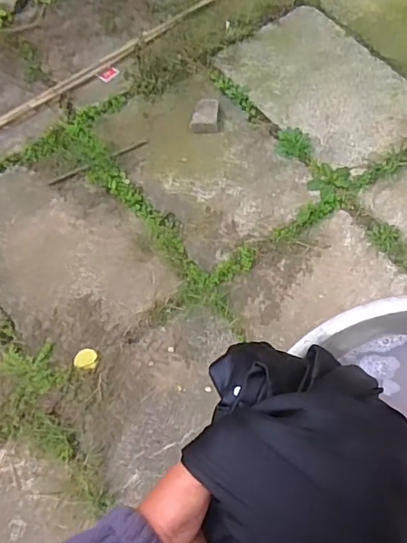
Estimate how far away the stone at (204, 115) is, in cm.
182.8
